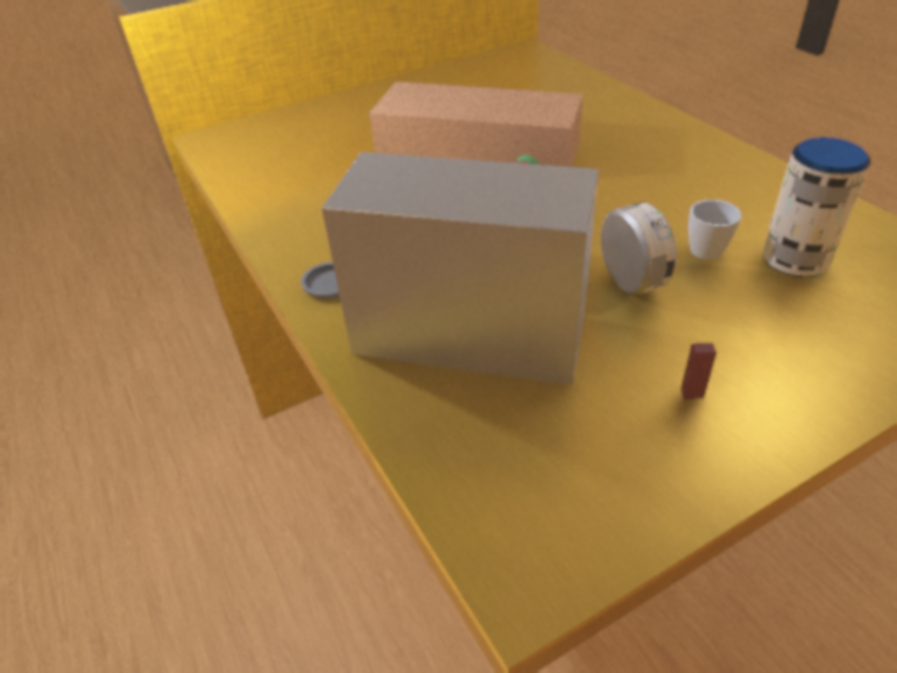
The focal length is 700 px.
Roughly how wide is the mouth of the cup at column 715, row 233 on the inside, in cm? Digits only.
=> 5
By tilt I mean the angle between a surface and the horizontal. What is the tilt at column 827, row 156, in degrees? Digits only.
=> 1
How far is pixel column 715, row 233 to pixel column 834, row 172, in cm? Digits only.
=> 12
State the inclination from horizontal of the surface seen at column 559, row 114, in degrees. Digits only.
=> 0
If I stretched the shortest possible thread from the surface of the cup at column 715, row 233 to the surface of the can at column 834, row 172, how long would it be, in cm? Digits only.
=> 3
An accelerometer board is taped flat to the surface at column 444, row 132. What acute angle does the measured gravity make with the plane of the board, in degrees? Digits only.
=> 0
